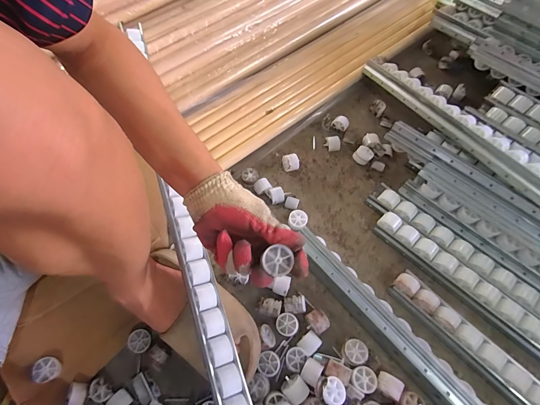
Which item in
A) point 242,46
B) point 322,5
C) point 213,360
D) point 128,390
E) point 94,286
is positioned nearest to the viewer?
point 213,360

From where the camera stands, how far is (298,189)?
0.651 m

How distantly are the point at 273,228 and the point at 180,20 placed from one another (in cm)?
62.6

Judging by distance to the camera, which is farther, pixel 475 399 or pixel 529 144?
pixel 529 144

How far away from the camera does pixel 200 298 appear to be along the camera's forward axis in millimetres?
412

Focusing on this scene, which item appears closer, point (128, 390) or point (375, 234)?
point (128, 390)

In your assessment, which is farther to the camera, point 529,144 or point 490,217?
point 529,144

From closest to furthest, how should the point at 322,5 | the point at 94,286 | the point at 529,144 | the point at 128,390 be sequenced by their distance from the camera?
the point at 128,390 < the point at 94,286 < the point at 529,144 < the point at 322,5

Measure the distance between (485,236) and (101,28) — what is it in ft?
2.161

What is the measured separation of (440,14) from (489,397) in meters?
0.807

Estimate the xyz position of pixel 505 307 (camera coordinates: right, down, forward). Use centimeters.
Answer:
(36.7, 16.5, 52.6)

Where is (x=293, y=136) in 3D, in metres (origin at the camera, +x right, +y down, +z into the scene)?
(0.050, -0.153, 0.715)

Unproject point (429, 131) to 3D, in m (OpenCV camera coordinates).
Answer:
(0.331, -0.150, 0.685)

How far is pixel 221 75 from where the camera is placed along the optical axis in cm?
72.3

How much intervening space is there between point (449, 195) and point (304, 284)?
303 millimetres

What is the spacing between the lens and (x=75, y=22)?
0.794ft

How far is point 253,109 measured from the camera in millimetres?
728

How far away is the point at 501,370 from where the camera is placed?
1.565 feet

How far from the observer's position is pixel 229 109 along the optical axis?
2.367ft

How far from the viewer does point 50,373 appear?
16.63 inches

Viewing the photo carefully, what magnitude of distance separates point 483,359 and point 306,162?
0.441m

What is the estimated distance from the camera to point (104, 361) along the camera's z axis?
18.04 inches

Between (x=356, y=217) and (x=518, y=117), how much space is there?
387 millimetres
